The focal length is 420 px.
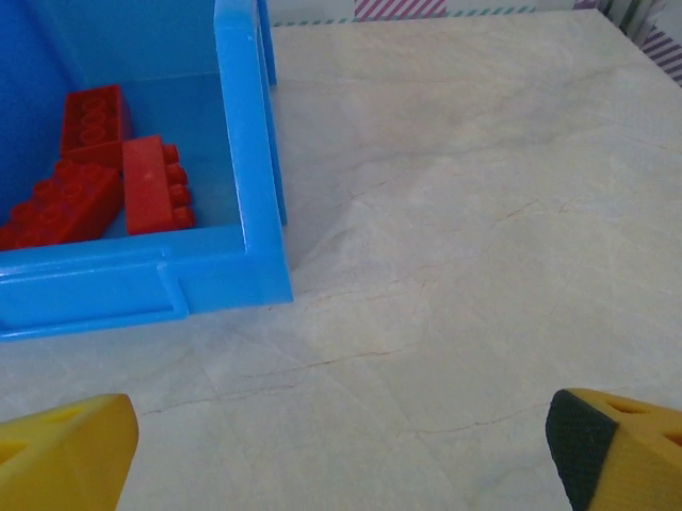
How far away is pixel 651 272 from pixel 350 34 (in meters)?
0.287

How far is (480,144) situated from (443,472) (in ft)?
0.622

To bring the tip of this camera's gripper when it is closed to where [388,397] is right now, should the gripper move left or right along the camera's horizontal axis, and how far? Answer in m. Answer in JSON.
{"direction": "right", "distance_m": 0.019}

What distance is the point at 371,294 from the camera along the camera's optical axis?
19.1 centimetres

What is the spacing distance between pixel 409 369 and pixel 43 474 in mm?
128

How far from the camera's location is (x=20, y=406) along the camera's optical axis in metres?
0.163

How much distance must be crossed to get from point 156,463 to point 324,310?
3.40 inches

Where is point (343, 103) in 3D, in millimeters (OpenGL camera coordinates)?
(5, 106, -288)

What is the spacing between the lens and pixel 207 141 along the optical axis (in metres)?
0.261

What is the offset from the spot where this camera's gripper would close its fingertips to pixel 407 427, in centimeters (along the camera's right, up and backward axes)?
(2.5, -2.8, -6.1)

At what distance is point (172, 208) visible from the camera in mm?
188

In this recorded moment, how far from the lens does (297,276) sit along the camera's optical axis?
0.649 feet

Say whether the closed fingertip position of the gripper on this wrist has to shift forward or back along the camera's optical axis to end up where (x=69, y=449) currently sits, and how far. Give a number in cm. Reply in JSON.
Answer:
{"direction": "back", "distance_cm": 2.1}

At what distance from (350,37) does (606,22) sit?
0.725 feet

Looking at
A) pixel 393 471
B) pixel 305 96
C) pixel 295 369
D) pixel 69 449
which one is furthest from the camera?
pixel 305 96

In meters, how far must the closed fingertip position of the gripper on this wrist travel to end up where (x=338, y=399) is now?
0.071

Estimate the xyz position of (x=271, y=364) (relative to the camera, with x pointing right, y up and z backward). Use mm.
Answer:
(-26, -44, -171)

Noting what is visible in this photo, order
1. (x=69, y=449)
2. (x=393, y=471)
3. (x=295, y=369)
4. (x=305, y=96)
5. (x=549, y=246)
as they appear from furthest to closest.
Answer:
1. (x=305, y=96)
2. (x=549, y=246)
3. (x=295, y=369)
4. (x=393, y=471)
5. (x=69, y=449)

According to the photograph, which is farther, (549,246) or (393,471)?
(549,246)

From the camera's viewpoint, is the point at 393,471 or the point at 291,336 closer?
the point at 393,471

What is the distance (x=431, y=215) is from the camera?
220 millimetres

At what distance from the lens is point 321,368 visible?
0.169 metres

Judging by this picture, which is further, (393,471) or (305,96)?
(305,96)

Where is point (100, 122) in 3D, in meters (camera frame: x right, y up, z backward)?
(-0.133, 0.076, -0.235)

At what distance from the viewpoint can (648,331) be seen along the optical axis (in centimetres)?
17.6

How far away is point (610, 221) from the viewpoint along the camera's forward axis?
0.704 feet

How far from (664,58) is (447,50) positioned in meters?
0.197
